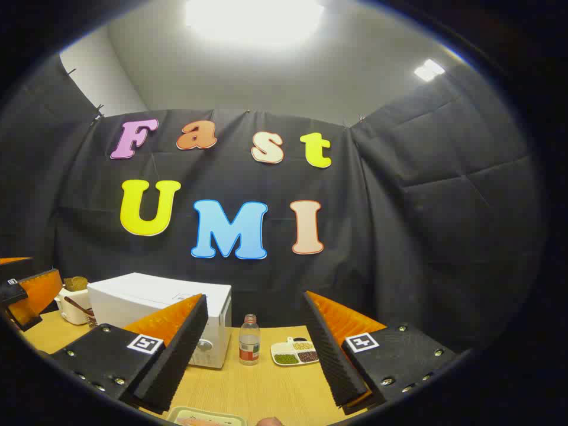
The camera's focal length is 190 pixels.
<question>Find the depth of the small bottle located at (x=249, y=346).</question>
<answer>38.9 cm</answer>
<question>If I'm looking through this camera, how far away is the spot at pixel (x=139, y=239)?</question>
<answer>72.0 cm</answer>
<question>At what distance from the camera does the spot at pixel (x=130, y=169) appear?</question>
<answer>76.8 cm</answer>
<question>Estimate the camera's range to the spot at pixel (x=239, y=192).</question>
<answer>90.1 cm</answer>
